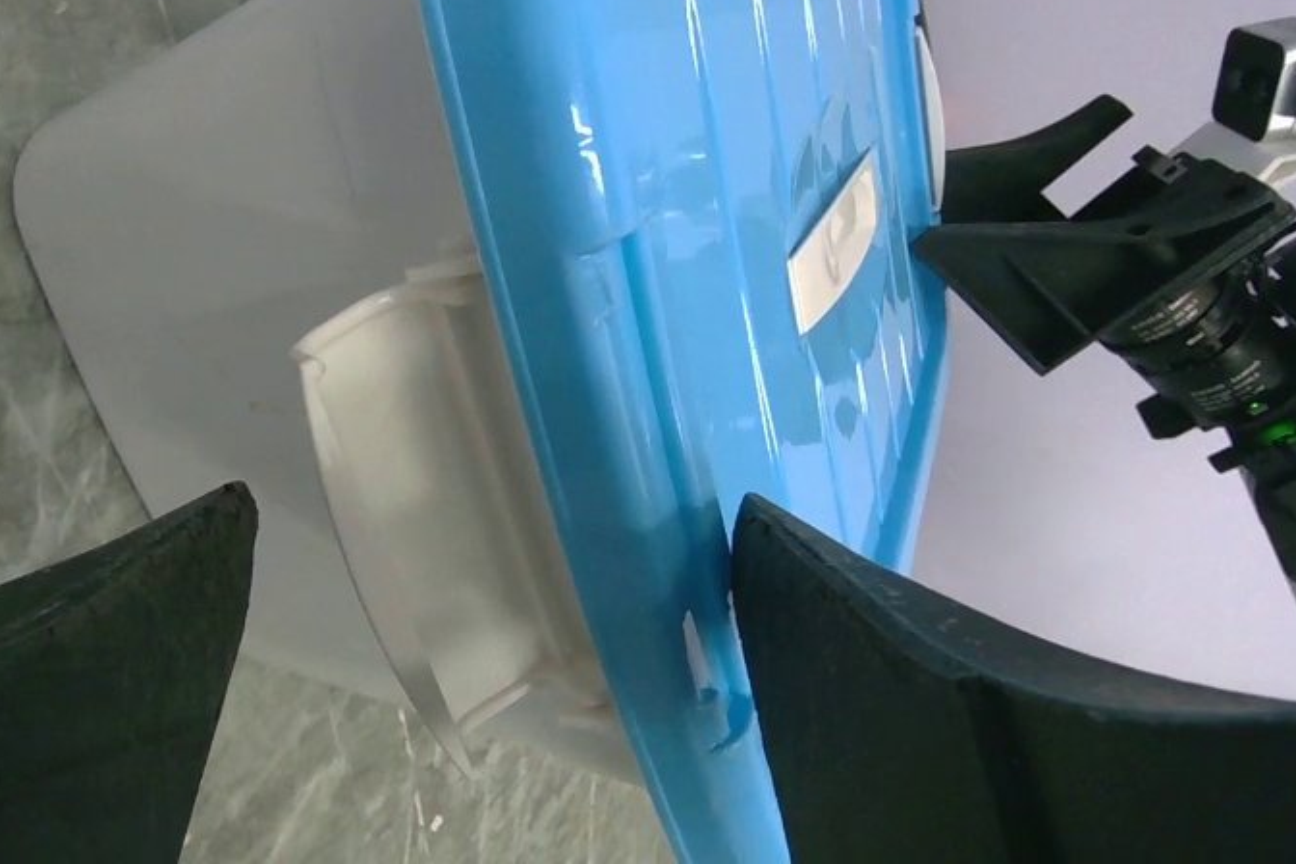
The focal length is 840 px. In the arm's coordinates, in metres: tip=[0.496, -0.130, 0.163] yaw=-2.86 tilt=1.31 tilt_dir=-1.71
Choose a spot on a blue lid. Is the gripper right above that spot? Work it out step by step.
Blue lid: at (679, 78)
Where the gripper would land: (492, 504)
Gap right in the image: about -0.005 m (as if seen from straight overhead; perspective puts the point's pixel right of the landing spot)
Gap up in the image: about 0.069 m
Image right, in the arm's axes = (cos(yaw), sin(yaw)) = (cos(-2.86), sin(-2.86)) = (-0.961, -0.278)
Image up, in the arm's axes = (-sin(yaw), cos(yaw)) = (0.278, -0.961)
Move = gap right * image right + gap up * image up = -0.005 * (-0.961, -0.278) + 0.069 * (0.278, -0.961) = (0.024, -0.065) m
Target = tip + move = (0.496, -0.130) + (0.024, -0.065) = (0.520, -0.195) m
Distance to move = sqrt(0.024^2 + (-0.065)^2) = 0.069 m
Lined up (within 0.02 m)? 0.069 >= 0.02, so no
